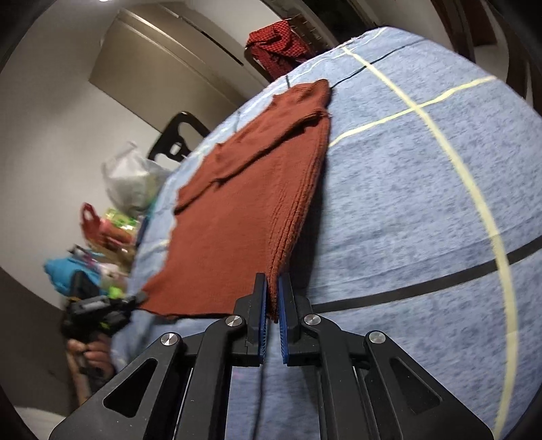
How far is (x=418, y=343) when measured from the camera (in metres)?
0.074

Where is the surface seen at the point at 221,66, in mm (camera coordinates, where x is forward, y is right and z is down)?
(898, -268, -904)

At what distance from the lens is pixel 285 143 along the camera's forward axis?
0.781ft

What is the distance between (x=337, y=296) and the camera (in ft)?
0.401

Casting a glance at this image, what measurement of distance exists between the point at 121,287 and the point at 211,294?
565mm

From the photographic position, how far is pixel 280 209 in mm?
171

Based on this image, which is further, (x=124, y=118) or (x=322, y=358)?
(x=124, y=118)

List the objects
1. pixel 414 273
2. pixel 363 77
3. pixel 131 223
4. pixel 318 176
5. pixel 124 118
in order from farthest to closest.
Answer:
pixel 124 118 → pixel 131 223 → pixel 363 77 → pixel 318 176 → pixel 414 273

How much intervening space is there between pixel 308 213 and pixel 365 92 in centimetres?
17.1

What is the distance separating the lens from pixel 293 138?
0.763 ft

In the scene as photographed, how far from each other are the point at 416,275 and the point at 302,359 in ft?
0.251

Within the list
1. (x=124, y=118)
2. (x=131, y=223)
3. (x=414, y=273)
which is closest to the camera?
(x=414, y=273)

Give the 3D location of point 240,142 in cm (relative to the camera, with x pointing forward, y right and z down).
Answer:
(33.4, -4.9, -14.5)

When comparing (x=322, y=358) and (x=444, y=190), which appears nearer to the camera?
(x=322, y=358)

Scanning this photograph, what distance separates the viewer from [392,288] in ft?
0.328

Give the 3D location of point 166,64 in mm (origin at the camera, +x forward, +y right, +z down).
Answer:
(764, -549, -870)

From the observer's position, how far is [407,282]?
0.095 meters

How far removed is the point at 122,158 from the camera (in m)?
0.770

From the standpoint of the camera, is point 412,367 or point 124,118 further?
point 124,118

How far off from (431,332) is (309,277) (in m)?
0.091

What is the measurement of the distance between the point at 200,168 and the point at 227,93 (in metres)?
0.793

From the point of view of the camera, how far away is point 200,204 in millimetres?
335

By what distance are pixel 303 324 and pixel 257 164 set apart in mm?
219
